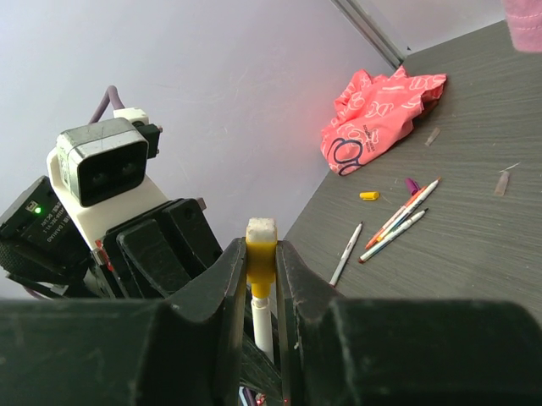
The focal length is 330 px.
Pixel (478, 231) appears at a camera distance of 408 mm.
Pixel (329, 179) sits 792 mm from the camera.
Out of pixel (442, 336) and pixel (86, 42), the one further from the camera is pixel (86, 42).
